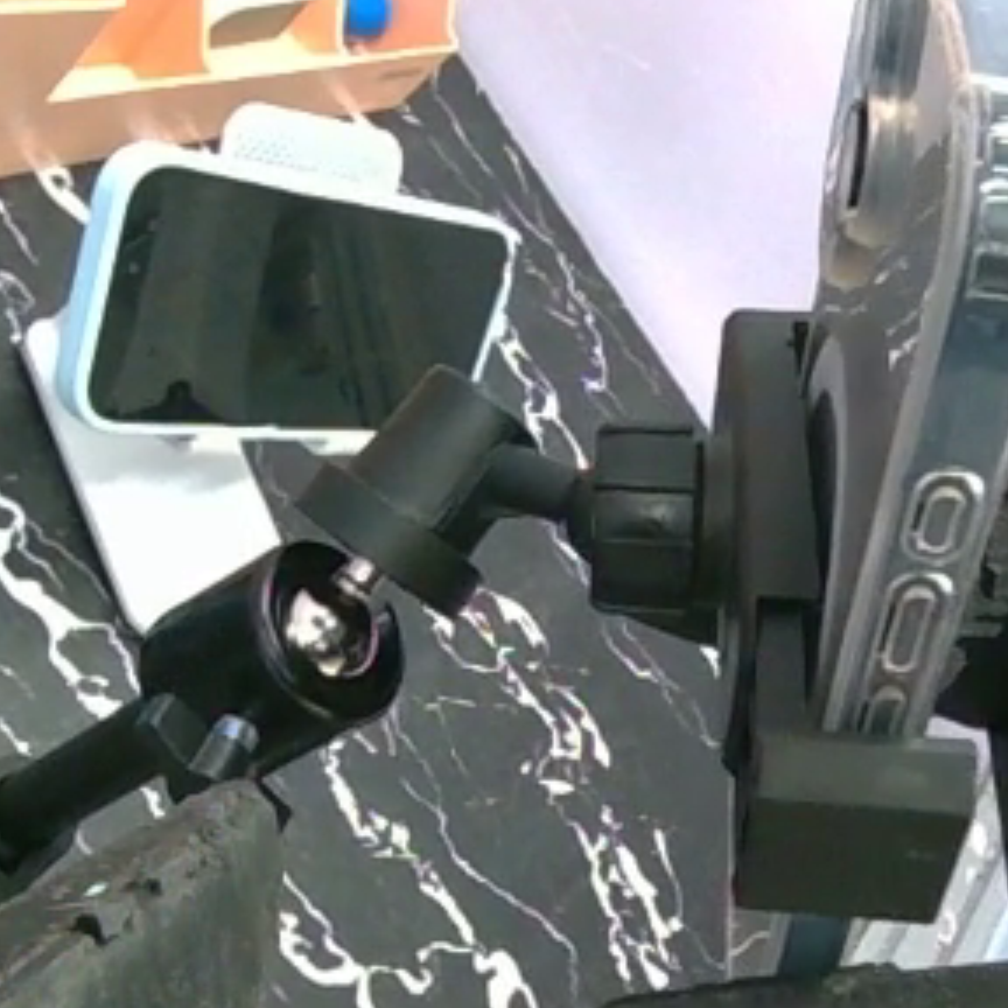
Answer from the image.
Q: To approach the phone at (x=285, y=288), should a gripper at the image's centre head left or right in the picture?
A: left
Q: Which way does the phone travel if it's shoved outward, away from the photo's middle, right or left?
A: left
